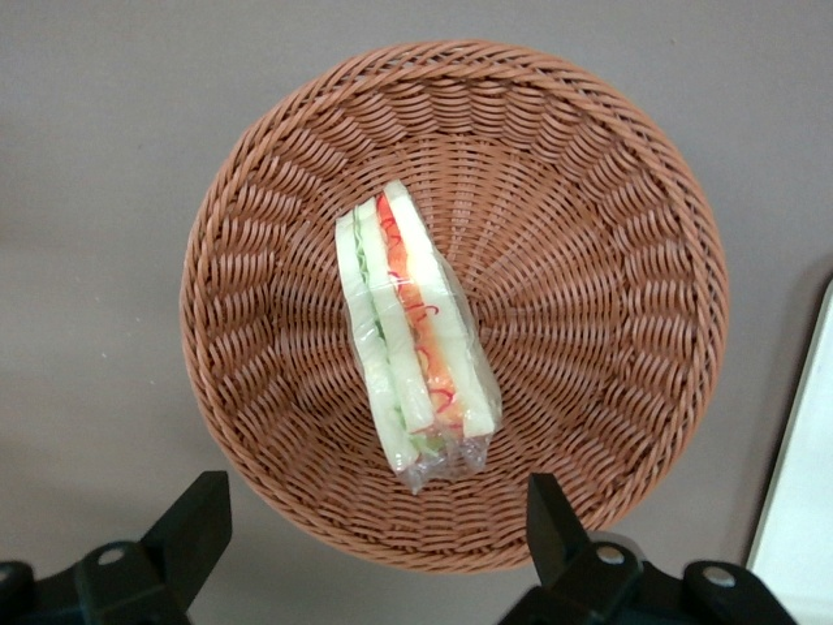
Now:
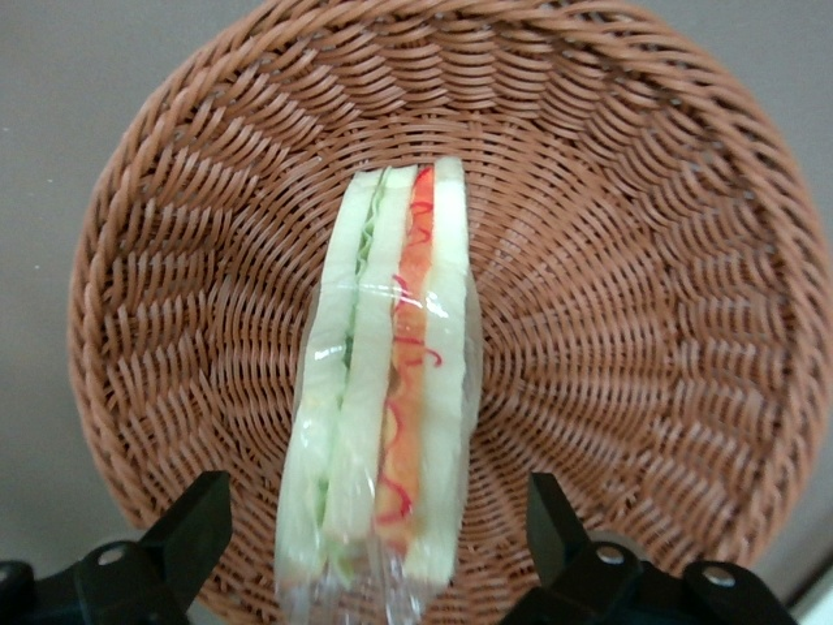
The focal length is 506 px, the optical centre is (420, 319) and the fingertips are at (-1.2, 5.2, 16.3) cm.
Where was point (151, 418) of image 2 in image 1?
[274, 445]
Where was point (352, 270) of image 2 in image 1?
[360, 281]
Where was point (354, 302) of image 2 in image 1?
[371, 299]
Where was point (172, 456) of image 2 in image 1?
[299, 466]
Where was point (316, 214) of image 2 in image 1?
[323, 258]
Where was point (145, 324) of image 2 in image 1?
[244, 383]
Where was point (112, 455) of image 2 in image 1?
[259, 477]
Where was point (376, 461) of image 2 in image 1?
[422, 380]
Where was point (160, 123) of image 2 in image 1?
[204, 245]
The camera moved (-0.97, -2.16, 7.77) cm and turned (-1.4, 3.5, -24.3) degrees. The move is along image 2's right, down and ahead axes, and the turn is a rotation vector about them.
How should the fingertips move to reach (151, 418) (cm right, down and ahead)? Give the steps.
In image 1: (274, 445)
Lens distortion: small
Corrected for the turn = (274, 445) rotated by (1.4, -3.5, 24.3) degrees = (204, 356)
Disparity in y = 356 - 418 = -62 px
Pixels from centre = 356 - 319 = 37 px
Depth = (focal length × move down - pixels from centre × move ahead) / disparity = (506 × (-2.16) - 37 × 7.77) / (-62) = (-1092.96 - 287.49) / (-62) = -1380.45 / (-62) = 22.3 cm
Right of the camera = (x - centre x) × depth / focal length = (151 - 420) × 22.3 / 506 = -11.9 cm
Down from the camera = (y - centre y) × depth / focal length = (418 - 319) × 22.3 / 506 = 4.4 cm
Offset = (right, down, depth) - fingertips = (-11.9, 4.4, 22.3) - (-1.2, 5.2, 16.3) = (-10.7, -0.8, 6.0) cm
Between the fingers? no
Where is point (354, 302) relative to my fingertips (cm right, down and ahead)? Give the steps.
In image 1: (371, 299)
Lens distortion: small
Corrected for the turn = (371, 299) rotated by (1.4, -3.5, 24.3) degrees = (356, 262)
Disparity in y = 262 - 302 = -40 px
Pixels from centre = 262 - 319 = -57 px
Depth = (focal length × move down - pixels from centre × move ahead) / disparity = (506 × (-2.16) - (-57) × 7.77) / (-40) = (-1092.96 - (-442.89)) / (-40) = -650.07 / (-40) = 16.3 cm
Right of the camera = (x - centre x) × depth / focal length = (354 - 420) × 16.3 / 506 = -2.1 cm
Down from the camera = (y - centre y) × depth / focal length = (302 - 319) × 16.3 / 506 = -0.5 cm
Offset = (right, down, depth) - fingertips = (-2.1, -0.5, 16.3) - (-1.2, 5.2, 16.3) = (-0.9, -5.7, 0.0) cm
Between the fingers? no
